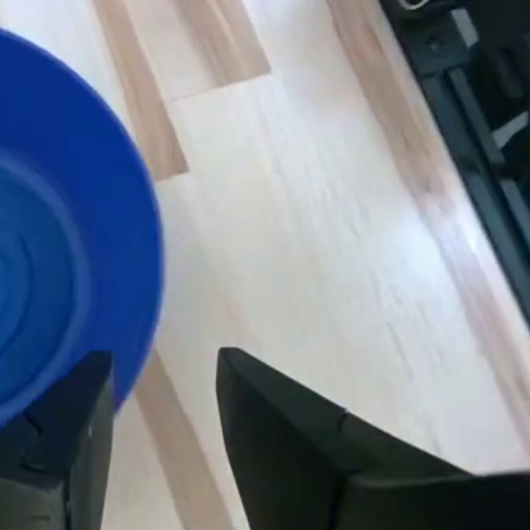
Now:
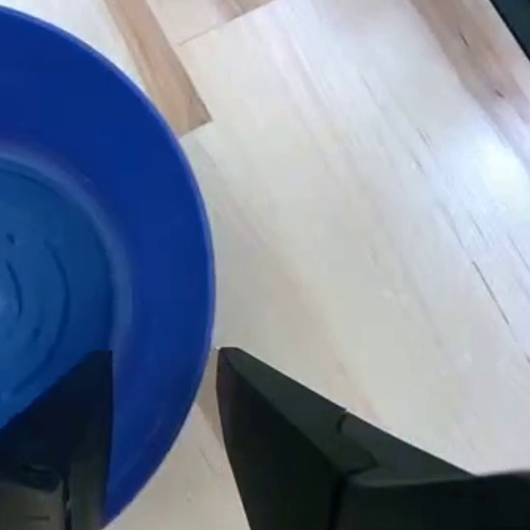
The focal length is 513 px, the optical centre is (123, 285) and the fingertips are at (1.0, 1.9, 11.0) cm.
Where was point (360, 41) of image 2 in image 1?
[320, 126]
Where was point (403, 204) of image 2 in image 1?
[338, 267]
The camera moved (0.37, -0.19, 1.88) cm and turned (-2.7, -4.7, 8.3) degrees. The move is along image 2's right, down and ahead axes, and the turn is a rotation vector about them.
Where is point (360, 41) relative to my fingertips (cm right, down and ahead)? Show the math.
Match in image 1: (320, 126)
Lens distortion: small
With the camera's turn undone = (320, 126) rotated by (2.7, 4.7, -8.3) degrees = (345, 62)
Disparity in y = 62 - 41 = 21 px
Pixels from centre = 62 - 285 = -223 px
Depth = (focal length · move down - pixels from centre · move ahead) / disparity = (513 · (-0.19) - (-223) · 1.88) / 21 = (-97.47 - (-419.24)) / 21 = 321.77 / 21 = 15.3 cm
Right of the camera ≈ 7.2 cm
Down from the camera ≈ -7.4 cm
Offset = (right, down, depth) - fingertips = (7.2, -7.4, 15.3) - (1.0, 1.9, 11.0) = (6.2, -9.3, 4.3) cm
Between the fingers? no
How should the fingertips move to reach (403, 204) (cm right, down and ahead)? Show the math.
Match in image 1: (338, 267)
Lens distortion: small
With the camera's turn undone = (338, 267) rotated by (2.7, 4.7, -8.3) degrees = (383, 206)
Disparity in x = 383 - 403 = -20 px
Pixels from centre = 383 - 123 = 260 px
Depth = (focal length · move right - pixels from centre · move ahead) / disparity = (513 · 0.37 - 260 · 1.88) / (-20) = (189.81 - 488.8) / (-20) = -298.99 / (-20) = 14.9 cm
Right of the camera = (x - centre x) · depth / focal length = (403 - 123) · 14.9 / 513 = 8.1 cm
Down from the camera = (y - centre y) · depth / focal length = (204 - 285) · 14.9 / 513 = -2.4 cm
Offset = (right, down, depth) - fingertips = (8.1, -2.4, 14.9) - (1.0, 1.9, 11.0) = (7.1, -4.3, 3.9) cm
Between the fingers? no
